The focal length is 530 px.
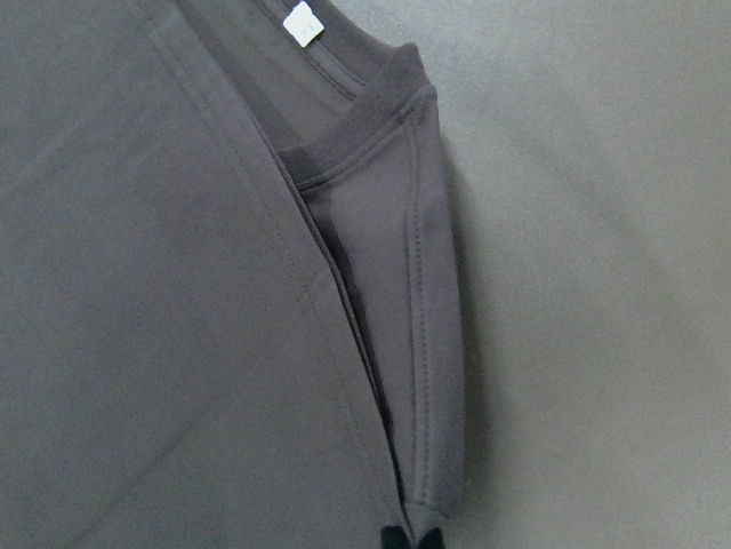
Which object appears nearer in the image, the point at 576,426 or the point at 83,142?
the point at 576,426

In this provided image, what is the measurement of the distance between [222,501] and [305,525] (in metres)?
0.04

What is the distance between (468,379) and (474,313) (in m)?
0.03

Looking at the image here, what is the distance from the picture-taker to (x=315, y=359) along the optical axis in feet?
0.72

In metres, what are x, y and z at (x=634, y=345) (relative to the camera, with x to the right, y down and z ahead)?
(0.100, 0.027, 0.197)

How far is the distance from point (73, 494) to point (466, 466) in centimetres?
18.7

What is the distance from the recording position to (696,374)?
19.1cm

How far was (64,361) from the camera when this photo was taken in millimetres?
260

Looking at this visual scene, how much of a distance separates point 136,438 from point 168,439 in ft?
0.06

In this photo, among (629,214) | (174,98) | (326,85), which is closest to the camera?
(629,214)

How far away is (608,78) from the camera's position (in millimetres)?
203

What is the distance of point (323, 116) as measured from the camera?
0.23 m

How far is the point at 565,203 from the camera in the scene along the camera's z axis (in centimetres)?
20.5

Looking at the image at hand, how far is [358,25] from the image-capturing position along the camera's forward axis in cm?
22.6

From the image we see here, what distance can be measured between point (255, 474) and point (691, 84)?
23.3 cm

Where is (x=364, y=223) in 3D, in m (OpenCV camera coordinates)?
(-0.001, -0.020, 0.213)

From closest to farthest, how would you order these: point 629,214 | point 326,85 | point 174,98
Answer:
point 629,214
point 326,85
point 174,98

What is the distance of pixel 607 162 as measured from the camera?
20.2cm

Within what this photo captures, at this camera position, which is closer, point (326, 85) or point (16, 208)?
point (326, 85)

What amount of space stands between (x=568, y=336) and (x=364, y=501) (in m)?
0.10

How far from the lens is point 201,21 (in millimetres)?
245

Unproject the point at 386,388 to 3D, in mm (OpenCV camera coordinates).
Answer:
(7, 43, 196)

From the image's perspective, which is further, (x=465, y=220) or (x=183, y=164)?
(x=183, y=164)
